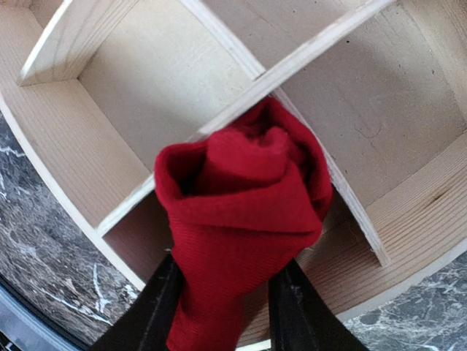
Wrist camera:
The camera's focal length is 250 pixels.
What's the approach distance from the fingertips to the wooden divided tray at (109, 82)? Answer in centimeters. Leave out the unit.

6.9

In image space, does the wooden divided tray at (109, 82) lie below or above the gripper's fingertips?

above

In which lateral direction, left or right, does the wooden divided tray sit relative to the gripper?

left

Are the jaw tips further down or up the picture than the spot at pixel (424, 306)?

up

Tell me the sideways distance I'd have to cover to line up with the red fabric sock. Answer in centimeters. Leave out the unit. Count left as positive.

-0.3

